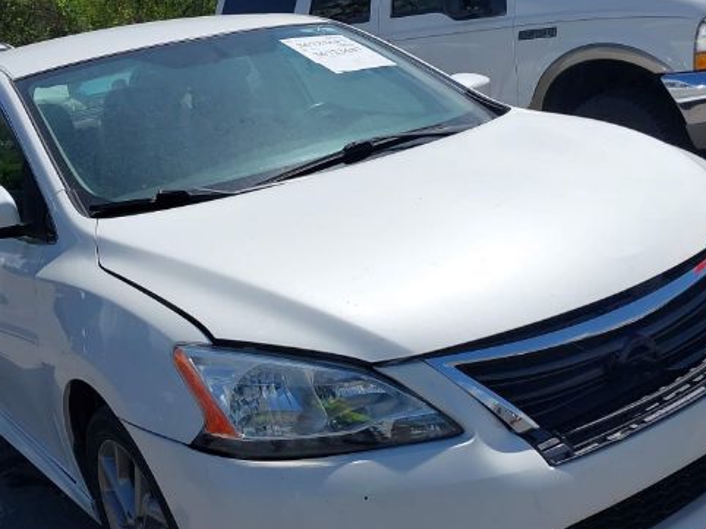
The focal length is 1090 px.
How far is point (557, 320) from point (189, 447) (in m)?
0.95

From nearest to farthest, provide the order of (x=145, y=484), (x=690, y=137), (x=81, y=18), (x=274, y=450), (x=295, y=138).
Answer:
(x=274, y=450) → (x=145, y=484) → (x=295, y=138) → (x=690, y=137) → (x=81, y=18)

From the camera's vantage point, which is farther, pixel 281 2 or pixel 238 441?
pixel 281 2

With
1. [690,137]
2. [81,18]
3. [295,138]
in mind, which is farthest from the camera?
[81,18]

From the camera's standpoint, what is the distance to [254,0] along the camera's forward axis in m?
8.81

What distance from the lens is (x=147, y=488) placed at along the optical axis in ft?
10.0

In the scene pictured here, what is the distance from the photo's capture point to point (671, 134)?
19.1 feet

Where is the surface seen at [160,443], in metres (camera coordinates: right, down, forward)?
(-0.49, 0.45, 2.75)

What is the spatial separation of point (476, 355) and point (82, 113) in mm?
1968

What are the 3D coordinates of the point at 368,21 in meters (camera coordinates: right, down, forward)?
(0.11, -1.70, 7.60)

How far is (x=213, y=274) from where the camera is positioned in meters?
2.90

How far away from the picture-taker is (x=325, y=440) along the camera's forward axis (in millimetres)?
2554

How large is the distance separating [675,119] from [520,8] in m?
1.21

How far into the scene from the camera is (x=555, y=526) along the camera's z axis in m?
2.53

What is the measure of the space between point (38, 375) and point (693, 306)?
2.07 m

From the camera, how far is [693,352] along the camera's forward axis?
280 cm

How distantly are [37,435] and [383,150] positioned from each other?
5.29ft

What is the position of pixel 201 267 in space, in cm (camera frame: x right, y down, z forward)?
(-41, 1, 295)

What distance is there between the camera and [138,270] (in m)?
3.05

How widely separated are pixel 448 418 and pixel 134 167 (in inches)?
63.7

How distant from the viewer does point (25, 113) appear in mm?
3863

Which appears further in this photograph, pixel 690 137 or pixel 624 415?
pixel 690 137

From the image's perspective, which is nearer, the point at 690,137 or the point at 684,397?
the point at 684,397
